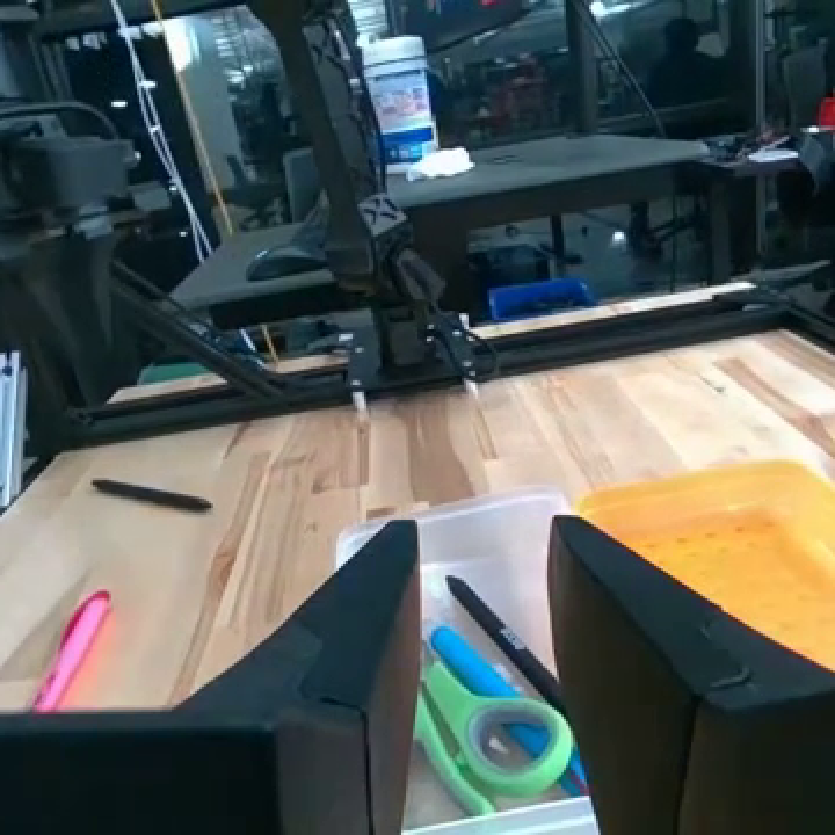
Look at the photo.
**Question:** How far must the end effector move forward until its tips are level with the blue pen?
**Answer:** about 7.5 in

